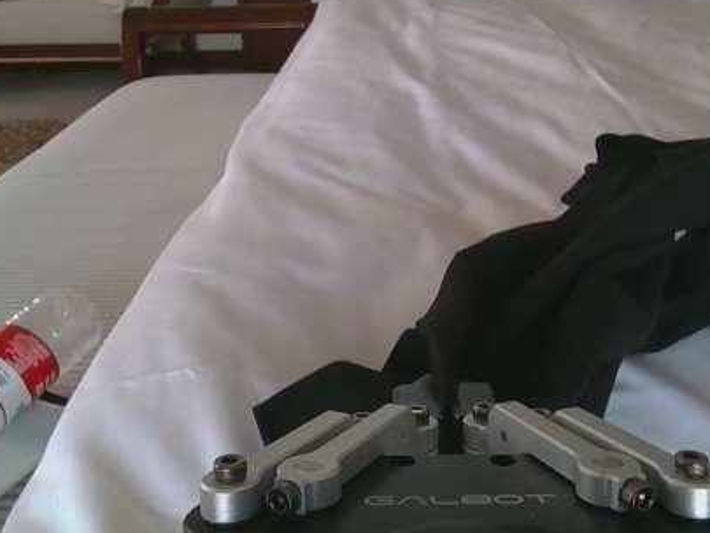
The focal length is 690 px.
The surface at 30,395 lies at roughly 557 millimeters from the camera.
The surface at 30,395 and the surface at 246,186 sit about 236 millimeters from each other.
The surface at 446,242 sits 430 millimeters from the camera.
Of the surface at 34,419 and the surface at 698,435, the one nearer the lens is the surface at 698,435.
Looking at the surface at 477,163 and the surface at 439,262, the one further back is the surface at 477,163.
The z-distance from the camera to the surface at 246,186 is 525 millimeters.
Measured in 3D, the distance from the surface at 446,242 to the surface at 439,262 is 28 millimeters.
